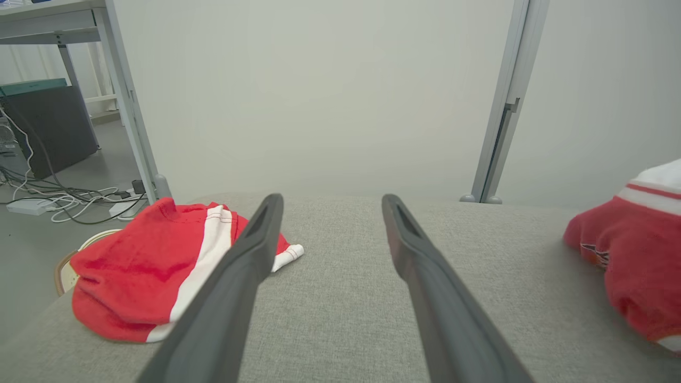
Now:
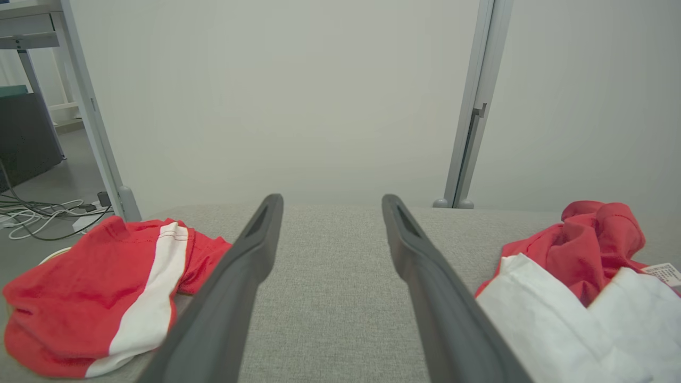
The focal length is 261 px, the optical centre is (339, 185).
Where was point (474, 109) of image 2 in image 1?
[507, 104]
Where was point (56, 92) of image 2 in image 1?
[91, 85]
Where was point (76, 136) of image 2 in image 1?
[110, 127]
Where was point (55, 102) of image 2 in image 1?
[90, 95]
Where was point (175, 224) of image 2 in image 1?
[221, 207]
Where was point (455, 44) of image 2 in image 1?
[489, 38]
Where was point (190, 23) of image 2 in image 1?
[226, 18]
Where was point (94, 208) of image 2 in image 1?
[129, 195]
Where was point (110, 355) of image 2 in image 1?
[170, 322]
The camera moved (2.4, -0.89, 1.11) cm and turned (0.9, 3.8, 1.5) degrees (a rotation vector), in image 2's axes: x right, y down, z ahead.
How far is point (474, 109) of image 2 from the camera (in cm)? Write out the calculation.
In image 1: (507, 104)
Lens distortion: small
Corrected for the turn = (507, 104) rotated by (-0.9, -3.8, -1.5) degrees = (481, 108)
Shift in x = 481 - 474 = 7 px, too small to triangulate
Depth by eye ≈ 64.7 cm
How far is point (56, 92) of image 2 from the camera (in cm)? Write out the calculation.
In image 1: (91, 85)
Lens distortion: too large to triangulate
Depth by eye ≈ 228.5 cm
